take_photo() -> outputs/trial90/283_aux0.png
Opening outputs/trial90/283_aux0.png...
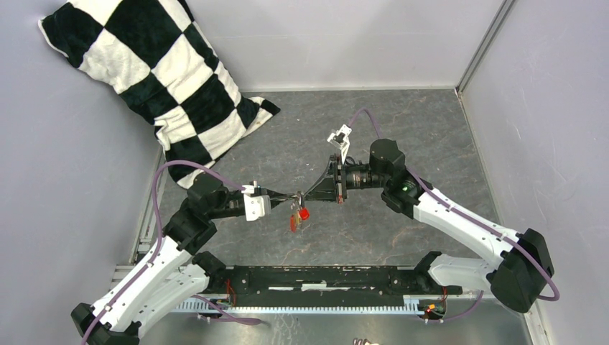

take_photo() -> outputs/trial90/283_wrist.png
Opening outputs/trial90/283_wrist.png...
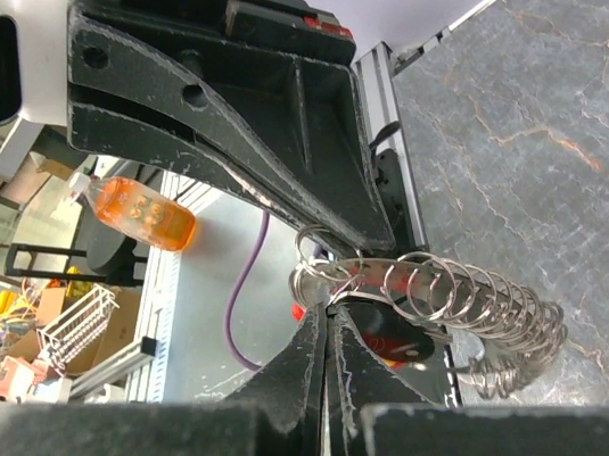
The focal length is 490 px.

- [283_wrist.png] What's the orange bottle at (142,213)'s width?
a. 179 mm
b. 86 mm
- b.
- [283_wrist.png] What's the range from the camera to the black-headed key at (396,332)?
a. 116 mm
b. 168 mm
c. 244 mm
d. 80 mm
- b.
